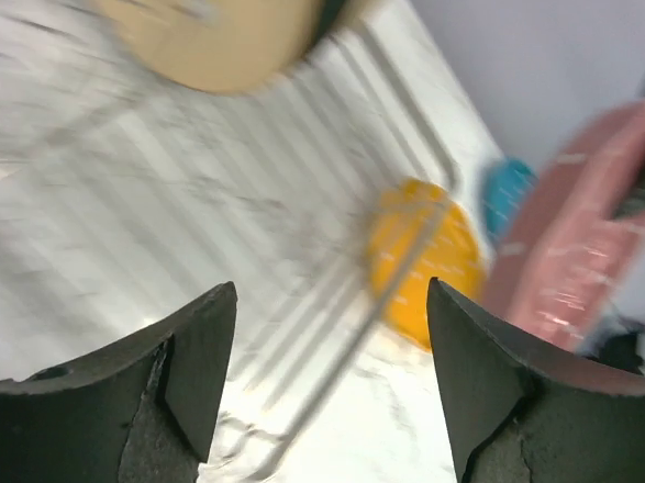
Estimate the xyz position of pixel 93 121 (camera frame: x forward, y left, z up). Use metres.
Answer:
(0.312, 0.165, 0.087)

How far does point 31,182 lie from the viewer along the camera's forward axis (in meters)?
0.282

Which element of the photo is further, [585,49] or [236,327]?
[585,49]

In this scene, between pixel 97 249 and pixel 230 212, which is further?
pixel 230 212

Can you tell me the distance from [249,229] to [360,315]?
5.52 inches

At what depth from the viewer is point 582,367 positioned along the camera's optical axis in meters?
0.075

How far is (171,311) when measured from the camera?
31.8 centimetres

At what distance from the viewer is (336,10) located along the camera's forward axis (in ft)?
0.919

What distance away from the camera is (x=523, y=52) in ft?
2.123

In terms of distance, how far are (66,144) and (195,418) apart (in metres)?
0.266

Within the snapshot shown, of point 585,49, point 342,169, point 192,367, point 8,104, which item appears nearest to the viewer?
point 192,367

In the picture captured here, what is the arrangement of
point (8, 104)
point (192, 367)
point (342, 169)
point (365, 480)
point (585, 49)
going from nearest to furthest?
1. point (192, 367)
2. point (8, 104)
3. point (365, 480)
4. point (342, 169)
5. point (585, 49)

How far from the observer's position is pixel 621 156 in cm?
21.7

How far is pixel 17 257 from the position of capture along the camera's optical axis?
0.269m

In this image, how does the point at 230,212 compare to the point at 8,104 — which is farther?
the point at 230,212

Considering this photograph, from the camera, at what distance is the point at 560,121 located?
2.234ft

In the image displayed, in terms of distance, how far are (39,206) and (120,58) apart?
13.2 centimetres

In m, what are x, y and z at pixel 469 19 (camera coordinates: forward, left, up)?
(0.660, -0.231, 0.349)

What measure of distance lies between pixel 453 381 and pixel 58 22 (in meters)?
0.357

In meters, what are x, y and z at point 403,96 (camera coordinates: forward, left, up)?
(0.537, -0.102, 0.183)

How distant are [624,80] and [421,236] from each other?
1.348ft

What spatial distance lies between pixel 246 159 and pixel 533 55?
515mm

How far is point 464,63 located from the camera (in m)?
0.707
